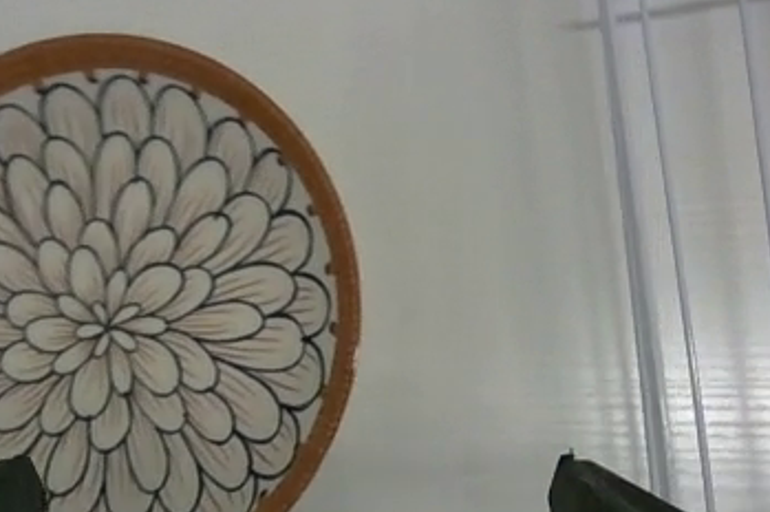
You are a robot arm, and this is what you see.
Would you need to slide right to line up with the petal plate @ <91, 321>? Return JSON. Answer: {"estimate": false}
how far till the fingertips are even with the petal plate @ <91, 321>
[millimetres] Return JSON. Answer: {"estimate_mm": 146}
